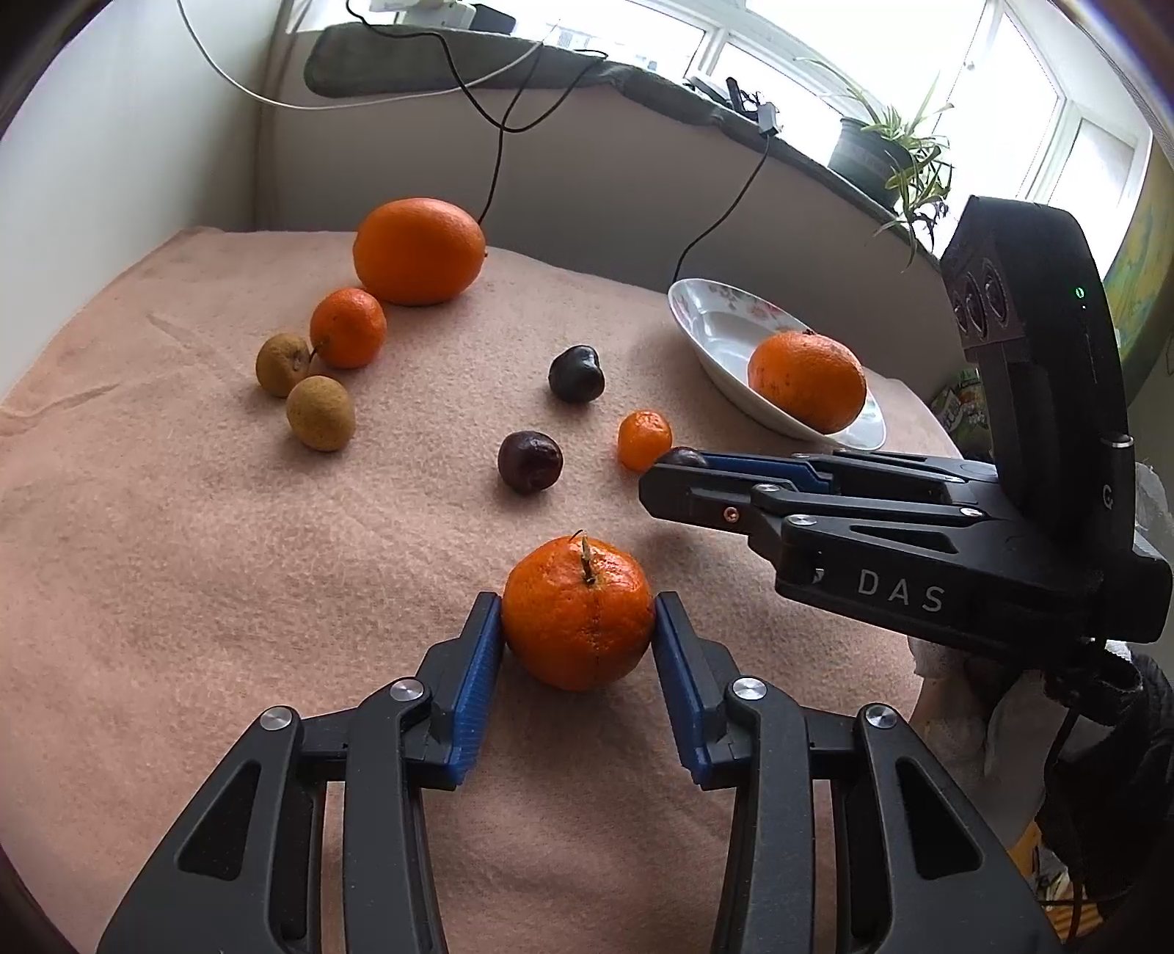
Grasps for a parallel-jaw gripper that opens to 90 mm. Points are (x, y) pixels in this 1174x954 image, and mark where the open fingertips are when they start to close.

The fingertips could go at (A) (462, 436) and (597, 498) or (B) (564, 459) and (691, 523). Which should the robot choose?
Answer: A

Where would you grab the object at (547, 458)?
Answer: [[517, 429], [542, 513]]

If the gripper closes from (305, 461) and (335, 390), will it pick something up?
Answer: Yes

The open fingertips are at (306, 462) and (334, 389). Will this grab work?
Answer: Yes

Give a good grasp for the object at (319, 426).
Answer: [[269, 445], [368, 398]]

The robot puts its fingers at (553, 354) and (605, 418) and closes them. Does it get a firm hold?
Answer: Yes

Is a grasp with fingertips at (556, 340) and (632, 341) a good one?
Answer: No

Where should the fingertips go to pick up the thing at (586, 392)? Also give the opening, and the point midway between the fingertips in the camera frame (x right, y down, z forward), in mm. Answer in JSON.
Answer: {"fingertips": [[526, 368], [621, 402]], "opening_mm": 48, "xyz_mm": [-2, -49, 211]}

